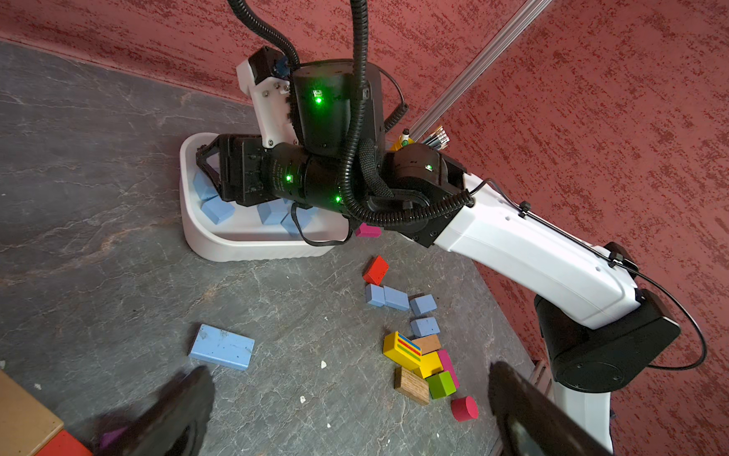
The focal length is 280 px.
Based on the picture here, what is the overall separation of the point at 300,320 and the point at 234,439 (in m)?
0.14

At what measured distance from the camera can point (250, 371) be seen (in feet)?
1.03

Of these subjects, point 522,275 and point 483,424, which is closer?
point 522,275

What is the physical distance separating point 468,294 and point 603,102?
1.700 ft

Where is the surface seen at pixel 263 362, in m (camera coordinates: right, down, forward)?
(-0.119, 0.148, 0.328)

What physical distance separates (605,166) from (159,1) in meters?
0.91

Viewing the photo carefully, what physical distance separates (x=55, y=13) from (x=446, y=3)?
65.4 cm

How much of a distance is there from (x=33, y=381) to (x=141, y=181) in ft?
0.69

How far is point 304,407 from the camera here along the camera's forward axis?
333mm

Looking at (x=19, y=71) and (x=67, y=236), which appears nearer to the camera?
(x=67, y=236)

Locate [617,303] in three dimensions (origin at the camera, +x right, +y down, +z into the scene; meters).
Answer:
(0.226, 0.063, 0.265)

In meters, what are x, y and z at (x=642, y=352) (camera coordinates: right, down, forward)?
(0.250, 0.105, 0.268)

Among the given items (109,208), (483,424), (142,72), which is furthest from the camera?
(483,424)

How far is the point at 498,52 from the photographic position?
781mm

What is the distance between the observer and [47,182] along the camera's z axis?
27.4 centimetres

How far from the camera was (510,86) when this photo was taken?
78.4cm

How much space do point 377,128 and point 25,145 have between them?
1.229ft

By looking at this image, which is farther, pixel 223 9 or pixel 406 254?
pixel 406 254

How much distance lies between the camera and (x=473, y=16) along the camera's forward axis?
0.66 m

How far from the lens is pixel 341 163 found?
0.22 metres

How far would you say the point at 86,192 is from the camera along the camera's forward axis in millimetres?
293

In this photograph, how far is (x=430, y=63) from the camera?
73.0 centimetres

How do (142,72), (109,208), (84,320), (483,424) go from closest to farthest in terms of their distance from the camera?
(84,320) → (109,208) → (142,72) → (483,424)
